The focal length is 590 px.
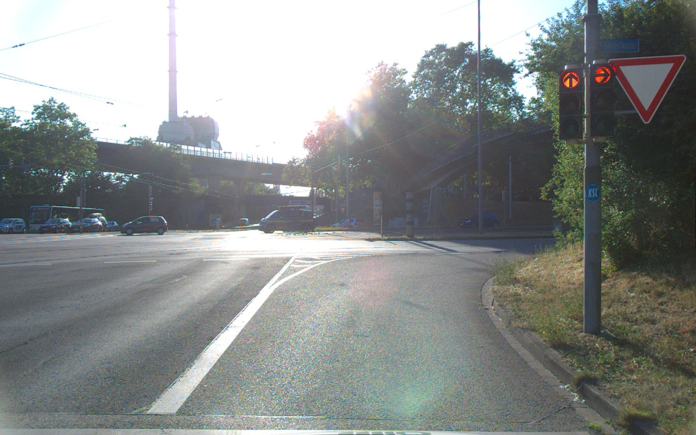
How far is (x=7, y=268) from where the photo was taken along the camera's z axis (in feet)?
53.4

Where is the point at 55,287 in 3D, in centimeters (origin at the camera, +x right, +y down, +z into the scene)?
(-616, 145, 1211)

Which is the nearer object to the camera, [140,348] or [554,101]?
[140,348]

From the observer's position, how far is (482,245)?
2705 cm

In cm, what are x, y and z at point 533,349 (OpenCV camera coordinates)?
(211, 152, 684)

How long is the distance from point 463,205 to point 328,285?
6552 centimetres

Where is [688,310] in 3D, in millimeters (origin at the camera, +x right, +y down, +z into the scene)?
(4174, 1148, 7293)

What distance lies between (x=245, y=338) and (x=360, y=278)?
6833 mm

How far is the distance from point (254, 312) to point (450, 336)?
3195mm

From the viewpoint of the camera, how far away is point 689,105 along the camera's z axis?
870 cm

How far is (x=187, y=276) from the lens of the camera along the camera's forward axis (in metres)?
14.3

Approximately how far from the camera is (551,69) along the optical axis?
10.7m

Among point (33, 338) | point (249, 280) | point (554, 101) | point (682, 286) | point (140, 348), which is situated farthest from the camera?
point (249, 280)

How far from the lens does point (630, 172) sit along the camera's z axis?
1140 centimetres

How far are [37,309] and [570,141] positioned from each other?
8.28 m

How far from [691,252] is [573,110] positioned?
14.6 feet

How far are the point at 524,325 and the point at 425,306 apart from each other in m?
2.42

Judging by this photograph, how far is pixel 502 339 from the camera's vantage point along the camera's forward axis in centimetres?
736

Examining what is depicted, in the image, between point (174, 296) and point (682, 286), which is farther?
point (174, 296)

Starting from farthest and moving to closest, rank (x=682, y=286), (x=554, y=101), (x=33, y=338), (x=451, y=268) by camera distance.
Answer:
(x=451, y=268) > (x=554, y=101) > (x=682, y=286) > (x=33, y=338)

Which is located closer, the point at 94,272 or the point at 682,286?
the point at 682,286

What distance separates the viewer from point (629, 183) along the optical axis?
1003 centimetres

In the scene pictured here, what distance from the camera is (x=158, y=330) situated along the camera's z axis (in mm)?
7800
